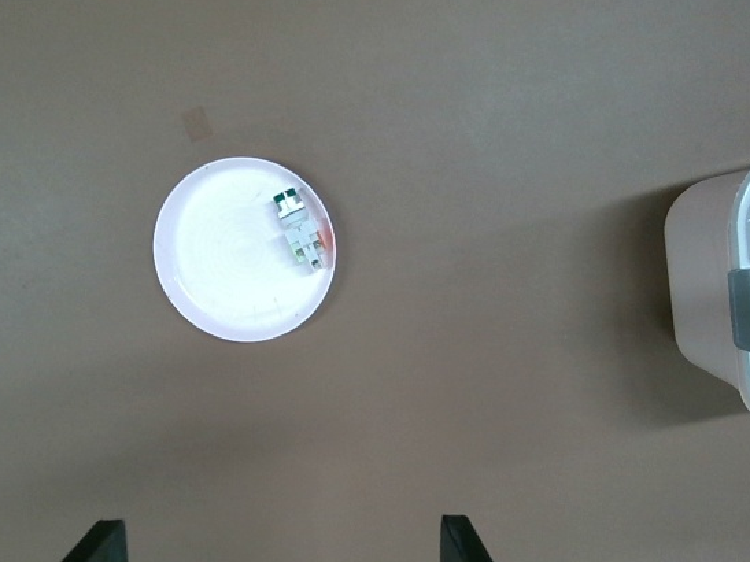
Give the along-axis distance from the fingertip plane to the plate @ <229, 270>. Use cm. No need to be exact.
40 centimeters
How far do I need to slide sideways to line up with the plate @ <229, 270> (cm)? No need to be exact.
9 centimeters to the left
